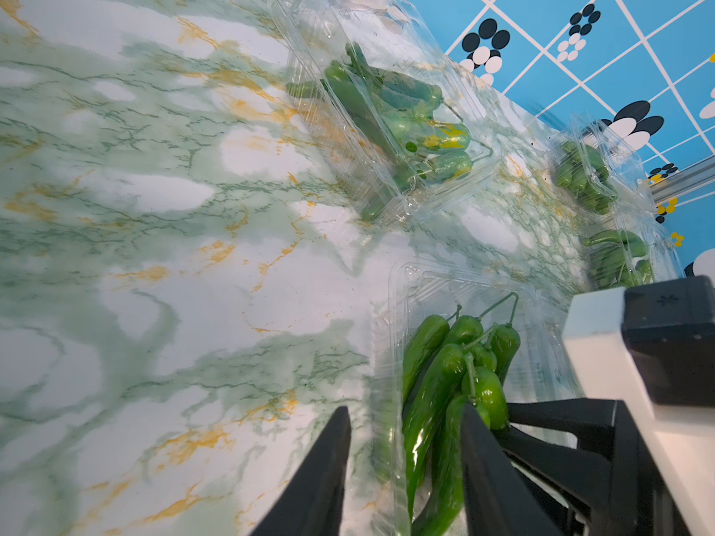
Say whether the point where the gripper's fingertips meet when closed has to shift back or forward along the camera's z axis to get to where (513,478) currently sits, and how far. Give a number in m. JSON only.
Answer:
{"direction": "back", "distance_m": 0.032}

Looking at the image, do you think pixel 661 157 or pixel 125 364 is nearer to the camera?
pixel 125 364

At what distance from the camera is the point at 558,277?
345mm

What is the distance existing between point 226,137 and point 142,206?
0.226 ft

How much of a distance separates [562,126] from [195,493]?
67.1cm

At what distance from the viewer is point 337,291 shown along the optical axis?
0.220 m

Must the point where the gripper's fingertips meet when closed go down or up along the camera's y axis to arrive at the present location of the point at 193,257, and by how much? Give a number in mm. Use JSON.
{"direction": "up", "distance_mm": 52}

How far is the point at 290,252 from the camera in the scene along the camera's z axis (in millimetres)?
214

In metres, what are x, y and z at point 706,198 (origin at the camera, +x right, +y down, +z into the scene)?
(0.785, -0.145, 0.562)

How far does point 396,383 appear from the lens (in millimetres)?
216

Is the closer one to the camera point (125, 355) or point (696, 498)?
point (696, 498)

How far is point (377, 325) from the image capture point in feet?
0.736

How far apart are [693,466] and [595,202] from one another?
1.349 feet

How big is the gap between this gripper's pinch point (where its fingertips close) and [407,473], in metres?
0.103

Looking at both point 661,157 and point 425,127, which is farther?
point 661,157

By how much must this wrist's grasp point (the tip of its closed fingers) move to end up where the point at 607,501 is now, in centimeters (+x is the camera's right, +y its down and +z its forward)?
(9.1, 4.7, 2.0)

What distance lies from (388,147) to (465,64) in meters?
0.351

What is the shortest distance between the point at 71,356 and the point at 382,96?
8.99 inches

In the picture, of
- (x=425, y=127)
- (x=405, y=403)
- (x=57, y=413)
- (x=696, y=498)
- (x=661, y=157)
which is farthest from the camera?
(x=661, y=157)

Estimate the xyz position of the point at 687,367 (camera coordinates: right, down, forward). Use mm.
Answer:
(102, 29, 81)

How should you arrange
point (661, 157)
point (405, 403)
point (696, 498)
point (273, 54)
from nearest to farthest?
point (696, 498) < point (405, 403) < point (273, 54) < point (661, 157)

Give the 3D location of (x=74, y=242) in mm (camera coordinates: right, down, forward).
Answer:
(-138, -13, 170)

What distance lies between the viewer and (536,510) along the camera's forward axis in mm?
57

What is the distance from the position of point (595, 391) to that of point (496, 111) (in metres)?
0.418

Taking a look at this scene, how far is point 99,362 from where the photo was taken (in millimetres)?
160

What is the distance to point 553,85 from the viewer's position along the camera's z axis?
1.441 ft

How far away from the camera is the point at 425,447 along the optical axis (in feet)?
0.587
